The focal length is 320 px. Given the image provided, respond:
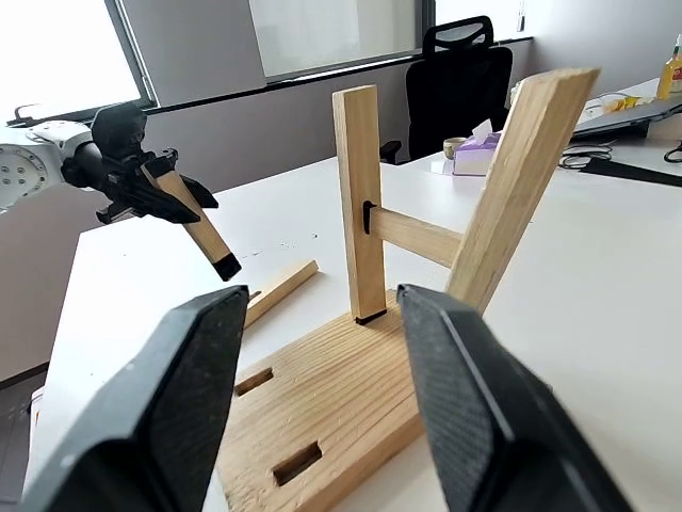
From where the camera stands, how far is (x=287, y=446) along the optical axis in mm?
223

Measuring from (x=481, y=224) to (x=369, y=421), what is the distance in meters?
0.153

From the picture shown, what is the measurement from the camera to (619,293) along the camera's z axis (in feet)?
1.094

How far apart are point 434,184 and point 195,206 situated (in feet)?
1.694

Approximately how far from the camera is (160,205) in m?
0.303

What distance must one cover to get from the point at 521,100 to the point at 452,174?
60.5 centimetres

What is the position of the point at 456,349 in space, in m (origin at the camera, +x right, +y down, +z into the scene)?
(0.025, 0.016, 0.067)

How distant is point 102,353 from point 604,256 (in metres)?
0.609

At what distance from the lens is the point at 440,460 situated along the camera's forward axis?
0.076 m

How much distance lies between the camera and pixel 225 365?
0.277 ft

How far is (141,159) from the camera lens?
1.003 feet

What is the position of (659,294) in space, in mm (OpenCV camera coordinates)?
(325, 21, 322)

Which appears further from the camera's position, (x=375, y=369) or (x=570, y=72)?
(x=375, y=369)

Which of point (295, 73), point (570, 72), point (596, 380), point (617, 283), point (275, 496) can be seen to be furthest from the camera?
point (295, 73)

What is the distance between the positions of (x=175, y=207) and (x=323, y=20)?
147.6 centimetres

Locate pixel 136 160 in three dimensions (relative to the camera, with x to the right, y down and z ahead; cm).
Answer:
(-18.6, -10.7, 30.5)

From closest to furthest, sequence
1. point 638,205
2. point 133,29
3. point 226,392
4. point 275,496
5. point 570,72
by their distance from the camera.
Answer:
1. point 226,392
2. point 570,72
3. point 275,496
4. point 638,205
5. point 133,29

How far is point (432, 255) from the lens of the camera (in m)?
0.232

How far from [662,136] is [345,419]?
0.921m

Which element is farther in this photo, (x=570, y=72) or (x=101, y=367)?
(x=101, y=367)

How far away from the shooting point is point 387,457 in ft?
0.753

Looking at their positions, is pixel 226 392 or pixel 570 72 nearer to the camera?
pixel 226 392

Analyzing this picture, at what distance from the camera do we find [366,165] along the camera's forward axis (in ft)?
0.864
